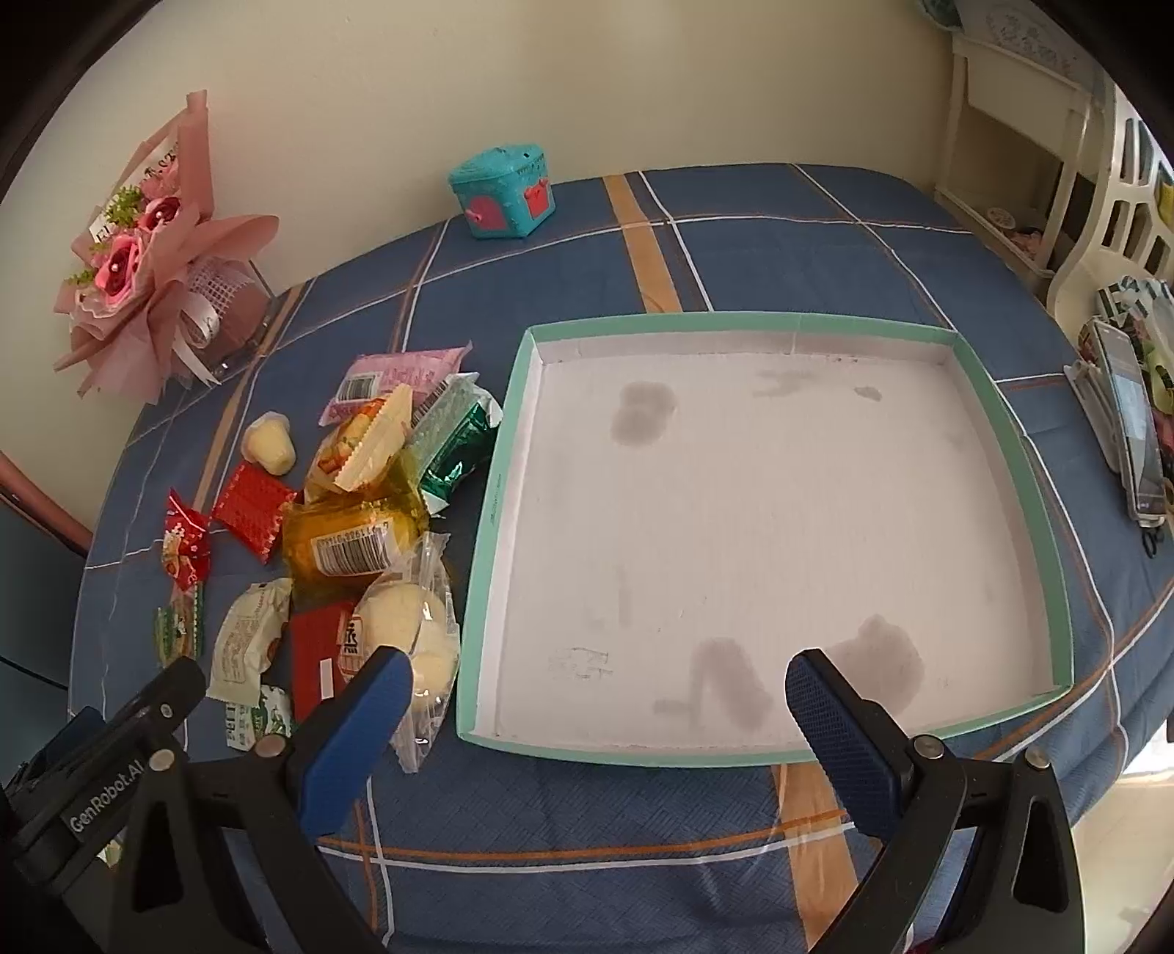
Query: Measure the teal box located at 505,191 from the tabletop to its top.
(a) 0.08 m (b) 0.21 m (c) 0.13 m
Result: (a) 0.08 m
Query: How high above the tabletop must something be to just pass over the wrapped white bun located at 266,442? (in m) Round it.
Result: 0.03 m
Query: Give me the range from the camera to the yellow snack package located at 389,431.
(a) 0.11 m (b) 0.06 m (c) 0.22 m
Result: (c) 0.22 m
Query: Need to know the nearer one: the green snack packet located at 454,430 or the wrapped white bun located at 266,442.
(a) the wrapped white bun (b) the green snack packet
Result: (b) the green snack packet
